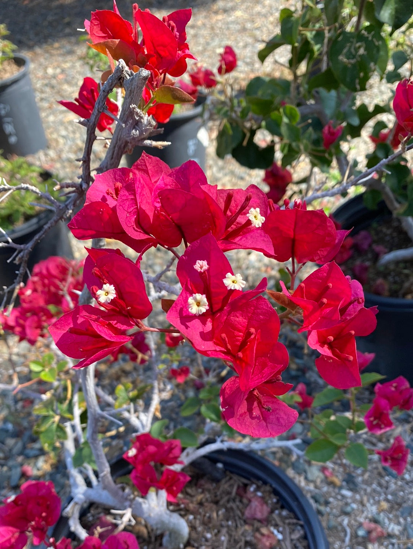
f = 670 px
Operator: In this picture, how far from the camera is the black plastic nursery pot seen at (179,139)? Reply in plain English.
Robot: I'd estimate 1.67 m.
